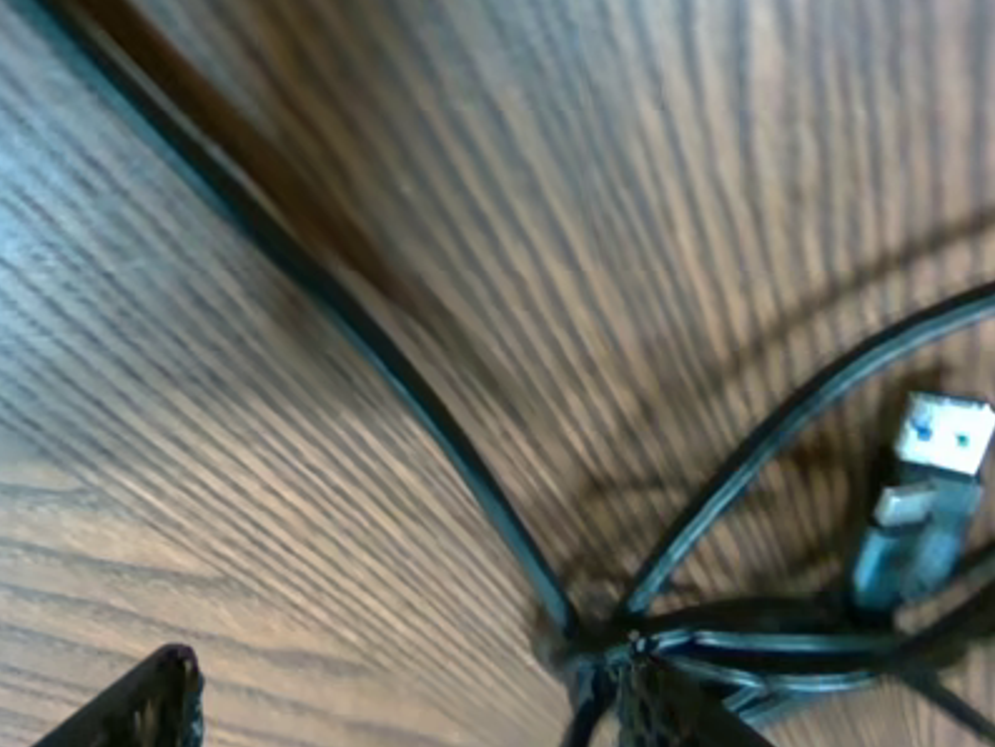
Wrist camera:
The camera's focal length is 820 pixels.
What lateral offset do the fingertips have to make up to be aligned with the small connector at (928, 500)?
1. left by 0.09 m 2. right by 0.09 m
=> 2
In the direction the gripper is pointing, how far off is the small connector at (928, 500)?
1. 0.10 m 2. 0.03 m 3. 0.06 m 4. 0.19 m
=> 3
